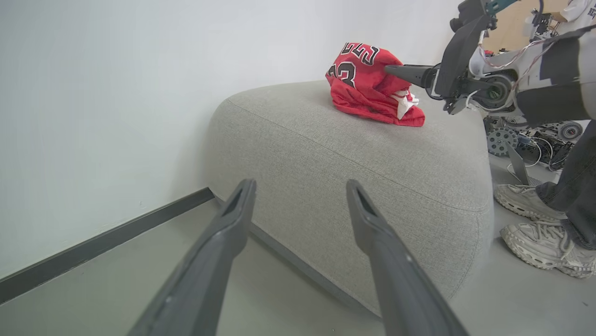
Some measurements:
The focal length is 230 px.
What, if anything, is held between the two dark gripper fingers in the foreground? Nothing
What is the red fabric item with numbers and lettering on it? A sports jersey
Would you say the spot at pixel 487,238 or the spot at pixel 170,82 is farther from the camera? The spot at pixel 170,82
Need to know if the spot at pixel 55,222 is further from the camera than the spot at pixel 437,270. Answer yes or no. Yes
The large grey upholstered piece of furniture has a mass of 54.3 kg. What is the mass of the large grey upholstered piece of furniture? 54.3 kg
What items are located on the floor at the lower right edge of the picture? They are a pair of light-coloured shoes worn by a person.
